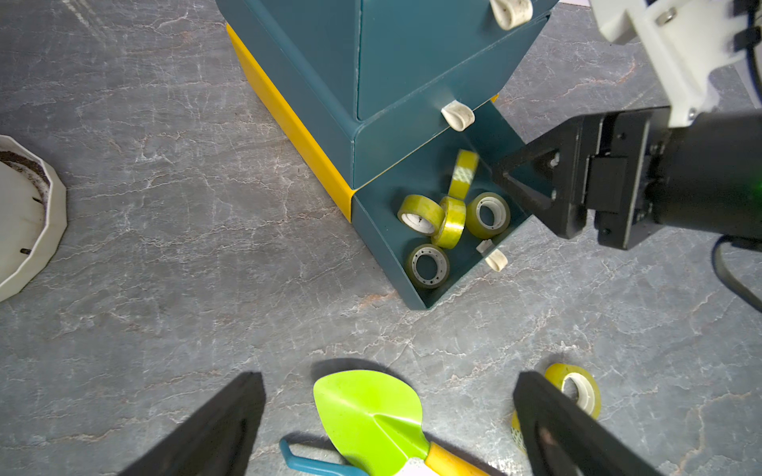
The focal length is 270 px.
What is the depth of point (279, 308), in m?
0.256
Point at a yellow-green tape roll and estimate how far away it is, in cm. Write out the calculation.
Position in the image: (419, 214)
Edges: (402, 204), (441, 224)
Apparent size = √((441 - 402)² + (224 - 204)²) = 44 px
True size ≈ 4.3 cm
Distance = focal length · true size / apparent size = 270 · 4.3 / 44 = 26.4 cm
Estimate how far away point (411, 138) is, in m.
0.205
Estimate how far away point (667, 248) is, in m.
0.339
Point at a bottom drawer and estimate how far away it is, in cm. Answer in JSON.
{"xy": [422, 174], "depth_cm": 31.6}
